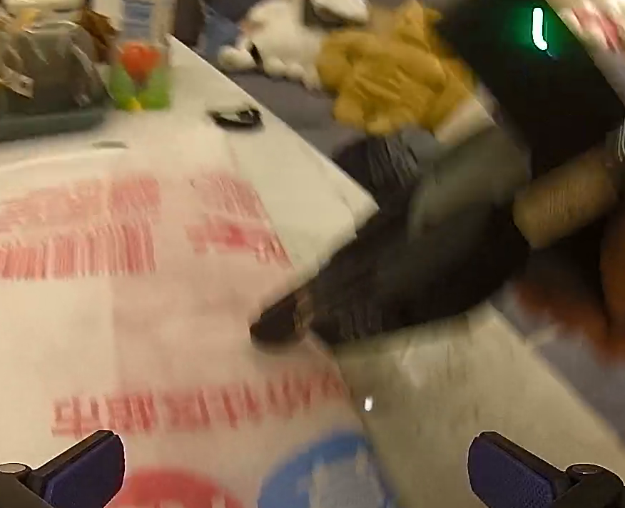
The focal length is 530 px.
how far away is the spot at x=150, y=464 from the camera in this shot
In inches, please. 6.7
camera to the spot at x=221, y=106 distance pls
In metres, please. 0.386
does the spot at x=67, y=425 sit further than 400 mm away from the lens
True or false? False
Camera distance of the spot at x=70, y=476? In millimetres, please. 98
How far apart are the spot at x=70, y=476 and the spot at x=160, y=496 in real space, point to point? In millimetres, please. 73
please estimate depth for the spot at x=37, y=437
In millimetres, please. 168
